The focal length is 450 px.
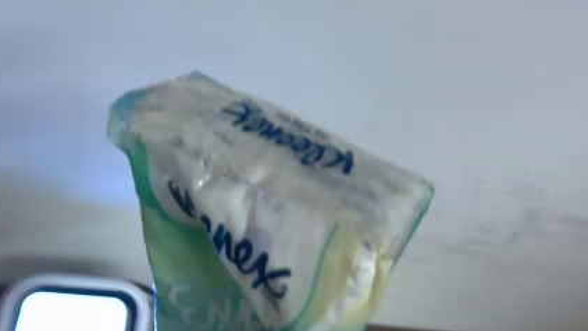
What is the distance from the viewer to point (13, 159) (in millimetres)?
291

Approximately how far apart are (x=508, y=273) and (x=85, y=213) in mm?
368

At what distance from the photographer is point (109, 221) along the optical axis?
1.108 feet

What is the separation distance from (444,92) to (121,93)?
0.620 ft

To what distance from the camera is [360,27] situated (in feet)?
0.79

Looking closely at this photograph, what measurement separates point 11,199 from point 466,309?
0.41 m

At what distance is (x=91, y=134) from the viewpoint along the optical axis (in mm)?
281

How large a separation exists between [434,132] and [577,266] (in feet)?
0.78

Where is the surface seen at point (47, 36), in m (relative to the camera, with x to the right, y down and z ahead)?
(-0.127, -0.066, 0.236)

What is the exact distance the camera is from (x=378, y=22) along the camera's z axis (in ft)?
0.78

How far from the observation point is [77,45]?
240 mm

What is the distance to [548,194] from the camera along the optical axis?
341 mm

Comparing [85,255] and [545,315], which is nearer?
[85,255]

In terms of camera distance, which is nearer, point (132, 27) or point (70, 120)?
point (132, 27)

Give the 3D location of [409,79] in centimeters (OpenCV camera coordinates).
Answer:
(6.7, -4.9, 26.4)

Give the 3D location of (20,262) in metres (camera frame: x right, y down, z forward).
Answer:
(-0.223, 0.079, 0.363)

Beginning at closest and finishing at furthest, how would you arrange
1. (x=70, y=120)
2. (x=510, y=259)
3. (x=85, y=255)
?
(x=70, y=120) < (x=85, y=255) < (x=510, y=259)

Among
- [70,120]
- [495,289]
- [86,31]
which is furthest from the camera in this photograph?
[495,289]

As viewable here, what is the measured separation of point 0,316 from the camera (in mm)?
270

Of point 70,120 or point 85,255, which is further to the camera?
point 85,255

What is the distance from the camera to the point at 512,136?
0.978 feet

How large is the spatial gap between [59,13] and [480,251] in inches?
13.98

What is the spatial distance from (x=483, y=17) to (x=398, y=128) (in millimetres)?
81
